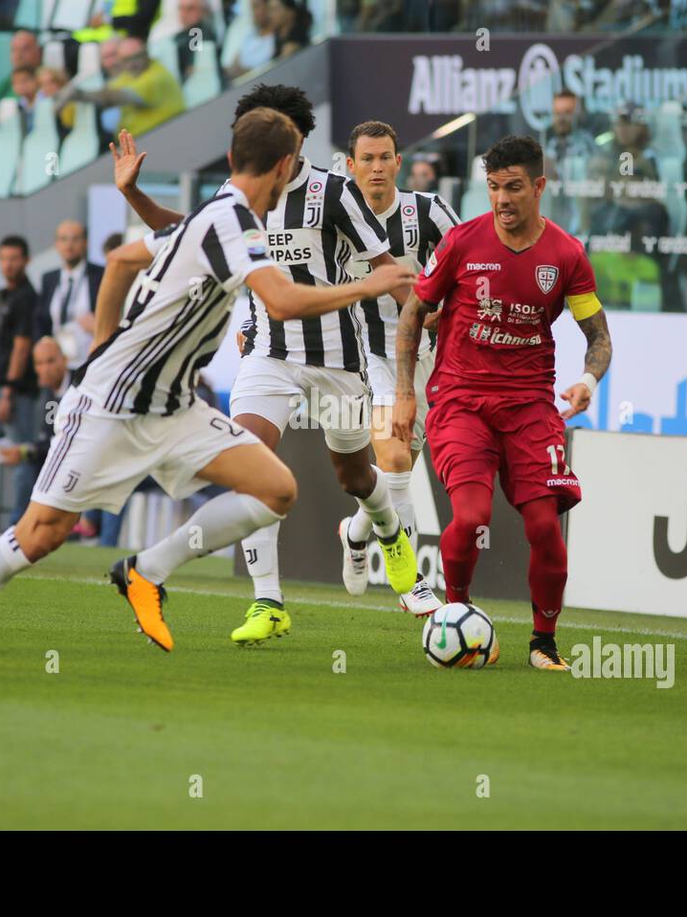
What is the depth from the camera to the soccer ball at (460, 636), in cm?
805.5
